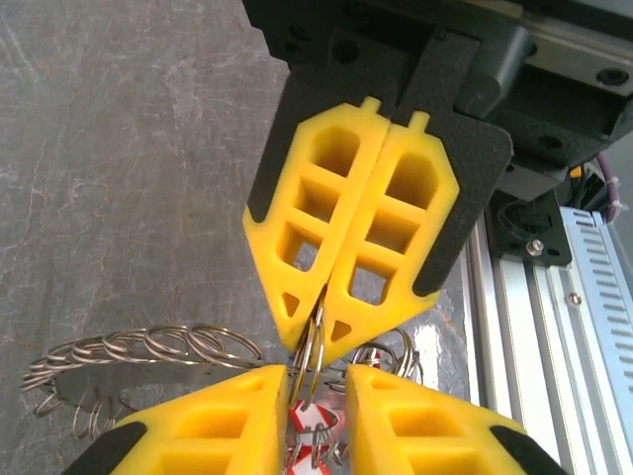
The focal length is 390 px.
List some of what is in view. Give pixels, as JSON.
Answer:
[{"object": "keyring", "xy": [152, 347]}, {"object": "keys", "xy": [309, 427]}]

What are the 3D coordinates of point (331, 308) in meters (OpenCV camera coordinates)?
(0.005, 0.017, 0.097)

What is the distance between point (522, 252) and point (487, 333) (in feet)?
0.274

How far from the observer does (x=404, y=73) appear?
0.288 feet

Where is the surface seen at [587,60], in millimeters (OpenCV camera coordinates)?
(62, -40, 87)

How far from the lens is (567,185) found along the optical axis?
15.44 inches

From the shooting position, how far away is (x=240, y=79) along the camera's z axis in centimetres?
42.6

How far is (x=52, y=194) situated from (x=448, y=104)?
13.37 inches

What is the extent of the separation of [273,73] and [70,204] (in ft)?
0.828

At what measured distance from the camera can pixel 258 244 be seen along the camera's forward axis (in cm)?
9.8

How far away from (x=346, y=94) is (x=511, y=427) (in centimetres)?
7.4

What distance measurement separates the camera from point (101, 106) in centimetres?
38.1

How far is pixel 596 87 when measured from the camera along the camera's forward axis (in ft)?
0.328

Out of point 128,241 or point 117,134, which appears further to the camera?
point 117,134

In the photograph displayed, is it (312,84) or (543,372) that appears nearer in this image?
(312,84)

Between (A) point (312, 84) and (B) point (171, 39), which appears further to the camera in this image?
(B) point (171, 39)

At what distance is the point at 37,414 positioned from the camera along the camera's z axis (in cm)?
23.1

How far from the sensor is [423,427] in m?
0.073
